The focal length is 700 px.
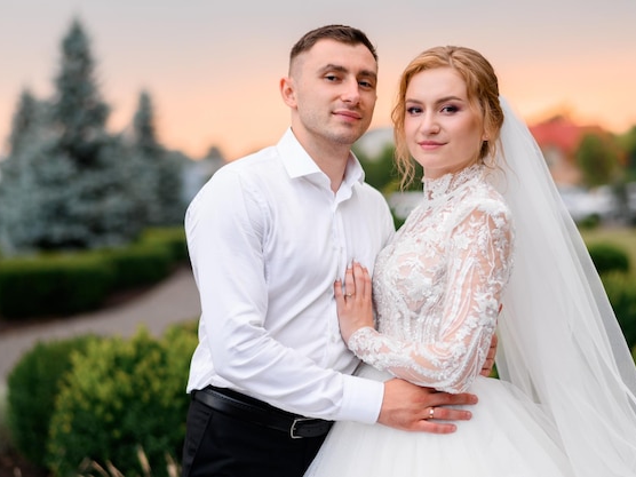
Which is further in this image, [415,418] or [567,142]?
[567,142]

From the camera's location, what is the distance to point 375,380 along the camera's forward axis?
7.98ft

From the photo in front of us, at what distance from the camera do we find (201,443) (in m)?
2.58

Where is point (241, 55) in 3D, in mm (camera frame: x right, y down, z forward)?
(-1746, -4206, 16138)

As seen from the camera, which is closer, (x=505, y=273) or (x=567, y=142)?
(x=505, y=273)

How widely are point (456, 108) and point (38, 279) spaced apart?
1350 centimetres

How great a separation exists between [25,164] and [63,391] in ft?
52.1

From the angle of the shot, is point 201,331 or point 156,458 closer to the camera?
point 201,331

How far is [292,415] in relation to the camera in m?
2.53

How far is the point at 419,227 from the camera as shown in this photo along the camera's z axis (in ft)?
8.36

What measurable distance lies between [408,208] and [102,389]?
8.63 ft

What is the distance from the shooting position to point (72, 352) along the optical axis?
5.60 metres

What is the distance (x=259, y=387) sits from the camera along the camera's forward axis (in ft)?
7.55

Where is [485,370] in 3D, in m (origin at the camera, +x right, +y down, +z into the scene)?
(0.64, 0.50, 2.67)

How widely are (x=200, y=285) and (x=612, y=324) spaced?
162cm

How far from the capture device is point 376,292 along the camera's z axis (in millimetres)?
2582

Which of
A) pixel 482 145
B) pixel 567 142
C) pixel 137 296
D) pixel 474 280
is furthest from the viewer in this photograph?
pixel 567 142

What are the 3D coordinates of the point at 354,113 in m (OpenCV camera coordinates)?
(0.13, -0.45, 2.52)

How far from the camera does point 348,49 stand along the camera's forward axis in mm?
2518

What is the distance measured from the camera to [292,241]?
8.07ft

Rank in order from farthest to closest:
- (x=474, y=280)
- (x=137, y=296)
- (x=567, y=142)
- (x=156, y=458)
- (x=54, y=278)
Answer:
1. (x=567, y=142)
2. (x=137, y=296)
3. (x=54, y=278)
4. (x=156, y=458)
5. (x=474, y=280)

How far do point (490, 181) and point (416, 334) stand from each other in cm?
65

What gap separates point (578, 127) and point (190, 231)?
1536 inches
